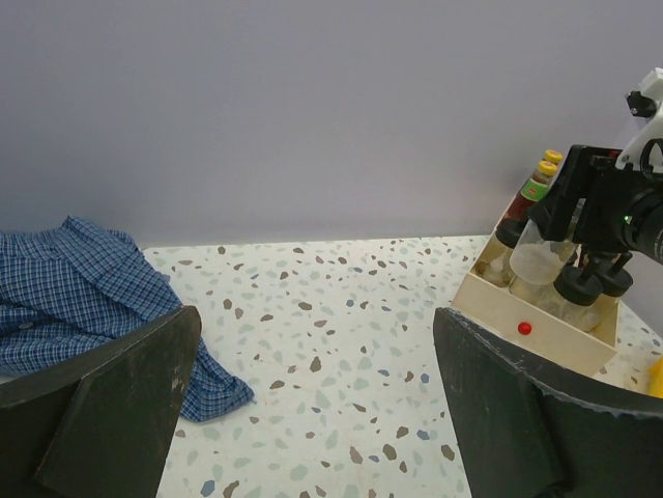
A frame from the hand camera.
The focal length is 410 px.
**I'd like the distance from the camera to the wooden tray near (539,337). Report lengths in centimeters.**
60.3

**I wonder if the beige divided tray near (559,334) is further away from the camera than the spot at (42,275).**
yep

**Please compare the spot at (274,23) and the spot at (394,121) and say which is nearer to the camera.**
spot at (274,23)

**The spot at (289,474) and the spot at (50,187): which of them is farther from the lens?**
spot at (50,187)

